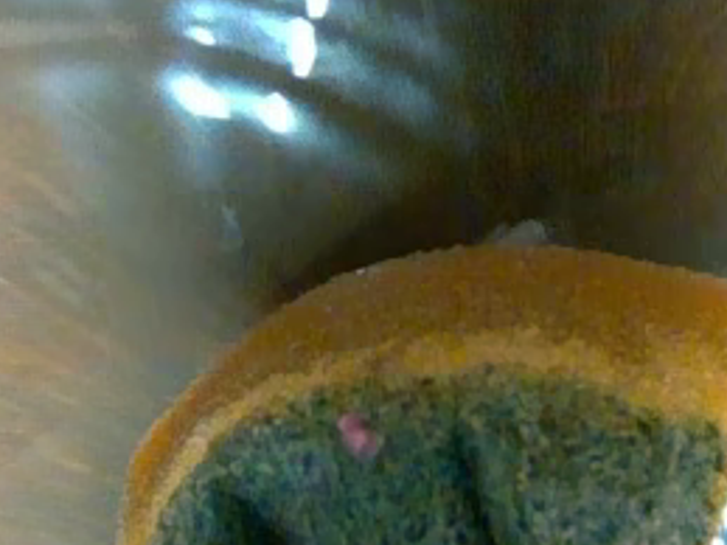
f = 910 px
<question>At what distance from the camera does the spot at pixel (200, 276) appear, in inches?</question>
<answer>It's 4.1 in away.</answer>
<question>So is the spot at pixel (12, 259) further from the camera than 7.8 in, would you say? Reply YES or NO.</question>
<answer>NO</answer>
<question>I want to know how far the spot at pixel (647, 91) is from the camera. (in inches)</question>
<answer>The camera is 3.6 in from the spot at pixel (647, 91).</answer>
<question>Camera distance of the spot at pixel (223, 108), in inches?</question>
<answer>Approximately 3.8 in.</answer>
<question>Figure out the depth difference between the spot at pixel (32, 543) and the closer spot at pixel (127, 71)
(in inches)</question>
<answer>0.8 in, approximately.</answer>
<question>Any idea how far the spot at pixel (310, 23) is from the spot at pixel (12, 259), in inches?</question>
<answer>Estimated: 1.7 in.</answer>
